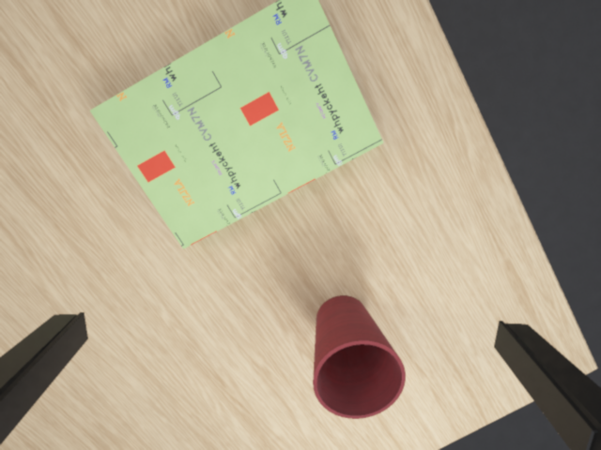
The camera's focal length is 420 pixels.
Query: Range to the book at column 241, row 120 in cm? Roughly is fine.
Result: 33
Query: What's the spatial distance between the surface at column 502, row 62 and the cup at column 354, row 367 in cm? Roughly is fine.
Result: 94
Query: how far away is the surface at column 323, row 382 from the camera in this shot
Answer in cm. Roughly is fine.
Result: 35
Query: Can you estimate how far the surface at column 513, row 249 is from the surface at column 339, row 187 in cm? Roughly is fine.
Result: 18
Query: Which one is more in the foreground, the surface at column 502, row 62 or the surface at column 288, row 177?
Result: surface at column 288, row 177
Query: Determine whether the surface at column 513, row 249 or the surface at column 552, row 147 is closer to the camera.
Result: surface at column 513, row 249
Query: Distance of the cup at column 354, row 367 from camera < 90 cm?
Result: Yes
